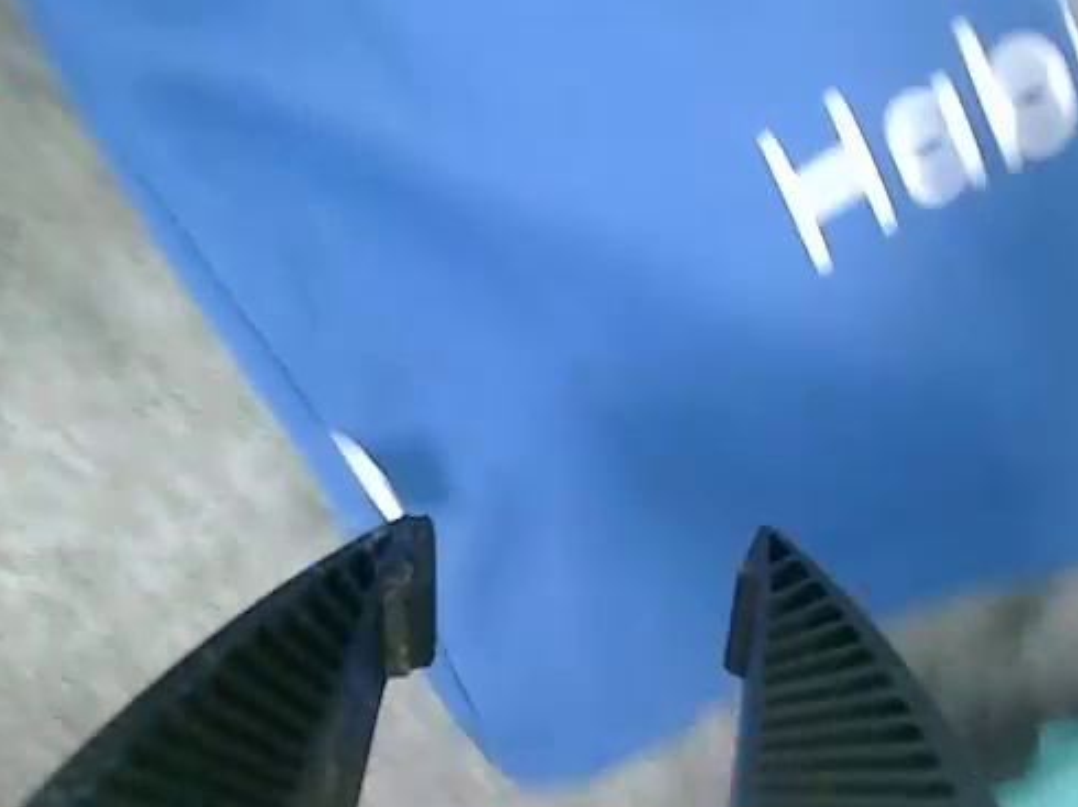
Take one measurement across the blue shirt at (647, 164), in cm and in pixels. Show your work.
Real size ~ 16.0 cm
Edges: (220, 333), (1065, 1)
Size in pixels = sqrt((1065 - 220)**2 + (333 - 1)**2) = 908 px
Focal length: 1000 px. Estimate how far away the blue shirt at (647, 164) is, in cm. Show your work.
Depth = focal length * real size / size in pixels = 1000 * 16.0 / 908 = 17.6 cm
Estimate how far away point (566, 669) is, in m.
0.21
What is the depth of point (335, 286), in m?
0.18
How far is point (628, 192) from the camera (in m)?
0.18
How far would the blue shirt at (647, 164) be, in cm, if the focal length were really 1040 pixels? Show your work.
Depth = focal length * real size / size in pixels = 1040 * 16.0 / 908 = 18.3 cm
